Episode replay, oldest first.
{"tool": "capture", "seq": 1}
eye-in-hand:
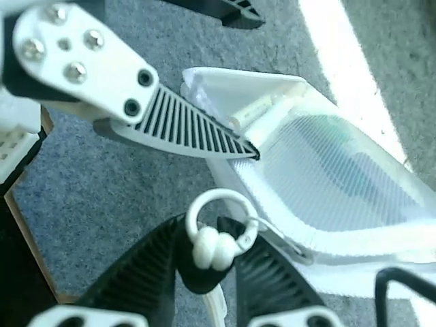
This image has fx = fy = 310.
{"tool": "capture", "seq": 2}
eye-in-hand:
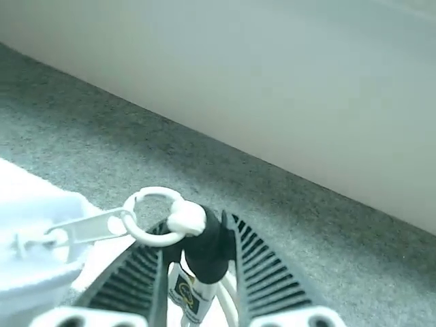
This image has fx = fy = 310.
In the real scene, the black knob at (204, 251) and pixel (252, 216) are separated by 23.2 cm, point to point.
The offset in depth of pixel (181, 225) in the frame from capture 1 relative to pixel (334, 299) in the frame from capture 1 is -19.6 cm.
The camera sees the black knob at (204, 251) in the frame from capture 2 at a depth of 11.9 cm.
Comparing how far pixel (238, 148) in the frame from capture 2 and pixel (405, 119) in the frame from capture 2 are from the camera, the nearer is pixel (405, 119) in the frame from capture 2.
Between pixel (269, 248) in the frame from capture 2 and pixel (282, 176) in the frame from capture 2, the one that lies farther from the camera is pixel (282, 176) in the frame from capture 2.
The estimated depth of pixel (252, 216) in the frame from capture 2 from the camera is 34.7 cm.
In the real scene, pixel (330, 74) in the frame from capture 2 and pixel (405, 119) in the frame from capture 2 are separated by 10.4 cm, point to point.
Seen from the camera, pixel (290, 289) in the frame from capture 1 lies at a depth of 8.7 cm.
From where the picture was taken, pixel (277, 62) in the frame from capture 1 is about 30.5 cm away.
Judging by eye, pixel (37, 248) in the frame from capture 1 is 25.6 cm from the camera.
